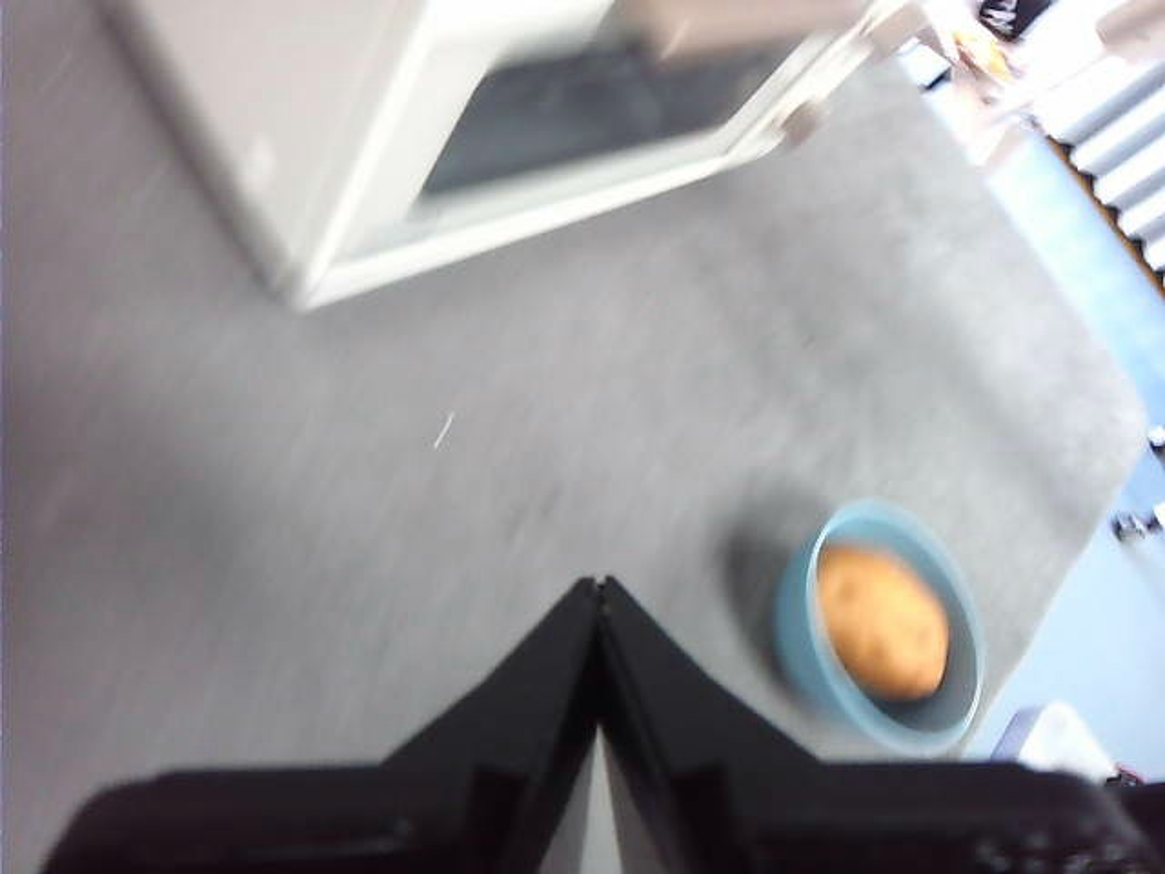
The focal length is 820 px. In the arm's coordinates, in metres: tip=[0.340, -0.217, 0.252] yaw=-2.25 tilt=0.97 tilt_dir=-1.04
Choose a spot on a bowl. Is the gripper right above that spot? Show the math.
Bowl: at (801, 621)
Where the gripper would land: (302, 807)
Offset right in the image ≈ 0.211 m
Offset up in the image ≈ 0.088 m
Image right, in the arm's axes = (cos(yaw), sin(yaw)) = (cos(-2.25), sin(-2.25)) = (-0.628, -0.778)
Image up, in the arm's axes = (-sin(yaw), cos(yaw)) = (0.778, -0.628)
Move = offset right × image right + offset up × image up = 0.211 × (-0.628, -0.778) + 0.088 × (0.778, -0.628) = (-0.064, -0.219) m
New position = tip + move = (0.340, -0.217) + (-0.064, -0.219) = (0.276, -0.436) m
Distance to move = √((-0.064)² + (-0.219)²) = 0.228 m
Lined up (within 0.02 m)? 0.228 ≥ 0.02, so no
